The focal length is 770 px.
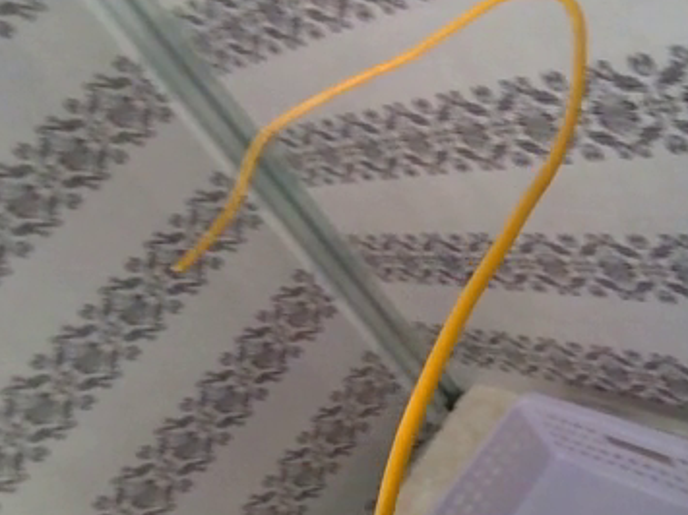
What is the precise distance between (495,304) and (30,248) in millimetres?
415

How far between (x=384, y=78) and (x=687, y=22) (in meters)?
0.234

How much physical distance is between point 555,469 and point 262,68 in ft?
1.484

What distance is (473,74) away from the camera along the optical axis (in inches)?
20.06

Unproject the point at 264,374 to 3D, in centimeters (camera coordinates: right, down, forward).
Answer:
(-8.3, 12.3, 79.4)

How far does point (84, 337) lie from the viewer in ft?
2.249

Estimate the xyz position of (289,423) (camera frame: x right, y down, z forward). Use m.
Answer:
(-0.058, 0.179, 0.813)

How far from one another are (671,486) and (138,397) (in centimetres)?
47.7

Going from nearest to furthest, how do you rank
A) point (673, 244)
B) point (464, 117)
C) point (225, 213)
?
point (673, 244) < point (464, 117) < point (225, 213)

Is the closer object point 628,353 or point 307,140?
point 628,353

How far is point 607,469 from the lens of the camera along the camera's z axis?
65.8 cm

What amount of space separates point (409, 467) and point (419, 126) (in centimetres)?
43.0

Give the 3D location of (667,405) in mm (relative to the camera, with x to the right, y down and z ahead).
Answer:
(282, 129, 648)

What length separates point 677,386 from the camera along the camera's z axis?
61.6cm

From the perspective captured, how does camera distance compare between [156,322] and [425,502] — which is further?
[425,502]

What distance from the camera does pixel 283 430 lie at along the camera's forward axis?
808mm

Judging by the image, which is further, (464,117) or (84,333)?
(84,333)

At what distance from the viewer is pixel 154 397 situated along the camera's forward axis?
72.4 centimetres

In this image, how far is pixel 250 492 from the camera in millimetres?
789

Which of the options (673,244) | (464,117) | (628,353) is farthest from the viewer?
(628,353)

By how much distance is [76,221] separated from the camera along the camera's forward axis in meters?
0.679

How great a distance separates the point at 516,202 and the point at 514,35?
15.0cm

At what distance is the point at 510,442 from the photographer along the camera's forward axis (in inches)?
27.15
